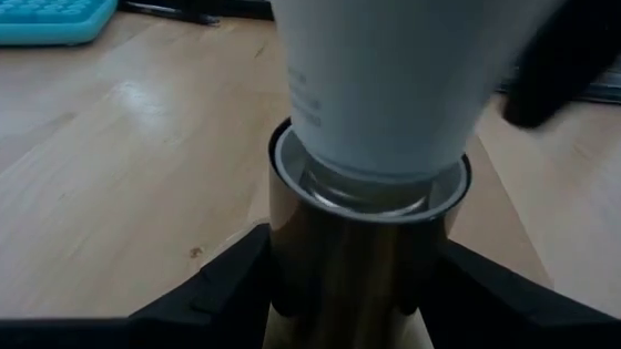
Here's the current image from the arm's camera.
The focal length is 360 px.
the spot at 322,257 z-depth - 3 inches
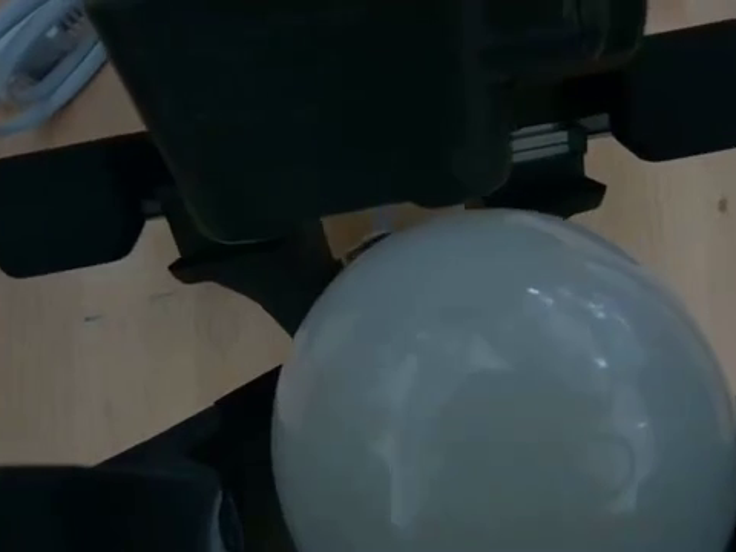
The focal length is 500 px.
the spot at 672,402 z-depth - 2 inches
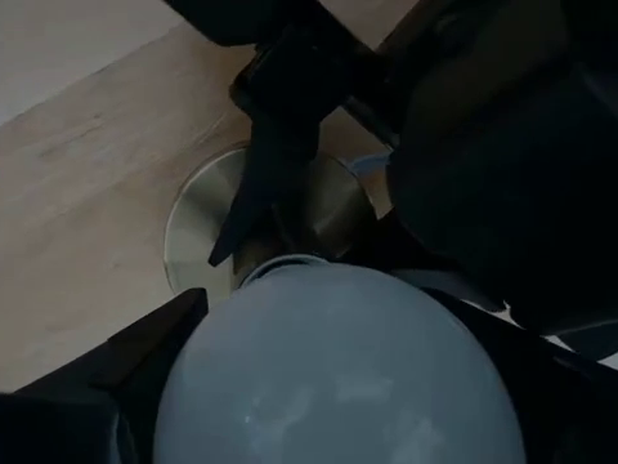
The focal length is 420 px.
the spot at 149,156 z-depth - 7 inches
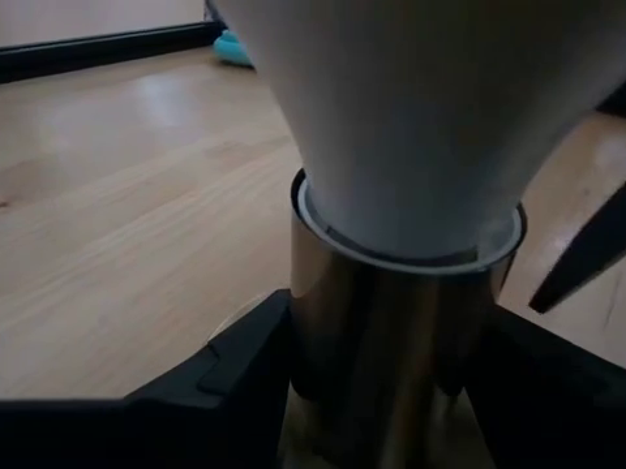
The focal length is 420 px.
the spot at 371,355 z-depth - 3 inches
